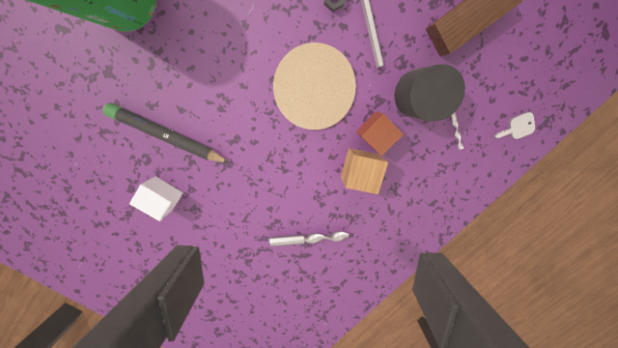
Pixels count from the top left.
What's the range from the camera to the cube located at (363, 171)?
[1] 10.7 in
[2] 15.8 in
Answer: [1] 10.7 in
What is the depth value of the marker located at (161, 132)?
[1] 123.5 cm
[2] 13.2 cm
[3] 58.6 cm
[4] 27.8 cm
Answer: [4] 27.8 cm
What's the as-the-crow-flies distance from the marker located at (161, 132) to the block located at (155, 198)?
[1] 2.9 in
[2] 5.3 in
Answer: [1] 2.9 in
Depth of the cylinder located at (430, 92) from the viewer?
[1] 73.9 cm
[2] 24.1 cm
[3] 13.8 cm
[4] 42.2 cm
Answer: [2] 24.1 cm
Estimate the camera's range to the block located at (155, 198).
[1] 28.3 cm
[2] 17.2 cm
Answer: [1] 28.3 cm
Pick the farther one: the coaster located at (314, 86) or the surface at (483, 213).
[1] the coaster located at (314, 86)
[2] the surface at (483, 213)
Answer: [2] the surface at (483, 213)
